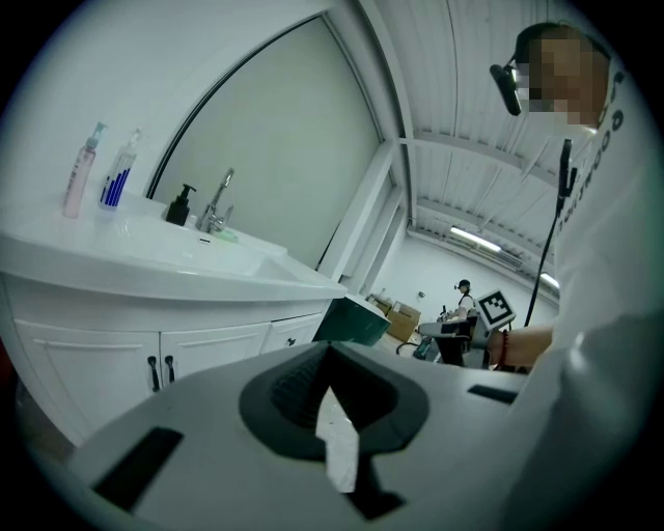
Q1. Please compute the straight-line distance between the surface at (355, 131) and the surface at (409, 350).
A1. 312 centimetres

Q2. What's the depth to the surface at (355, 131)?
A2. 125 centimetres

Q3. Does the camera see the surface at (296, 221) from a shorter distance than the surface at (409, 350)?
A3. Yes

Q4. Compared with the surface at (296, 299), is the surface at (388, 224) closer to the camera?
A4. No

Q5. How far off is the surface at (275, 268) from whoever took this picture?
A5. 68 centimetres

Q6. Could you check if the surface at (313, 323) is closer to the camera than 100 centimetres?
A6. Yes

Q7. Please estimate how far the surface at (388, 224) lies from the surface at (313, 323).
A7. 228 centimetres

